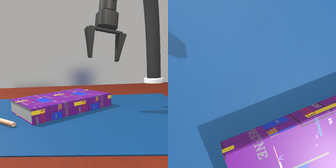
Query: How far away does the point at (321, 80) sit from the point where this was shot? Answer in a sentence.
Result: It's 10.4 in away.
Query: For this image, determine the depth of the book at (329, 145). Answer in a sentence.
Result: It's roughly 9.4 in from the lens.
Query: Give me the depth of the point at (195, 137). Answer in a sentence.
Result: I'd estimate 9.7 in.
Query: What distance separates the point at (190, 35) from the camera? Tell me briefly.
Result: Roughly 9.2 in.
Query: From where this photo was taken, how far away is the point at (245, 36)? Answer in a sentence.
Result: The depth is 9.6 in.
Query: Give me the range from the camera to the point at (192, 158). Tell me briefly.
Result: Looks like 9.8 in.
